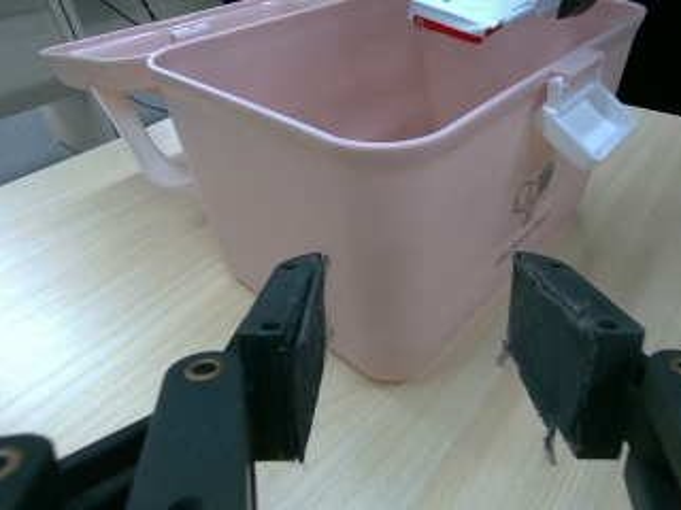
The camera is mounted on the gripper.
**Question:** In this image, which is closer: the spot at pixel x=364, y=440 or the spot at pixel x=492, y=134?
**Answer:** I'd say the spot at pixel x=492, y=134.

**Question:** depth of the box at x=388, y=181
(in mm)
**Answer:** Its depth is about 139 millimetres.

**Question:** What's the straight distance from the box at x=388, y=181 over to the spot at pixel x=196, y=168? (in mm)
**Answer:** It comes to 126 millimetres.

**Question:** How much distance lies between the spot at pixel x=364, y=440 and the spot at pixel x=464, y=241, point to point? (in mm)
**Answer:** Around 94 millimetres, point to point.

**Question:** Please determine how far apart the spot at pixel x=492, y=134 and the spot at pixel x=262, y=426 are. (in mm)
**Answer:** About 126 millimetres apart.

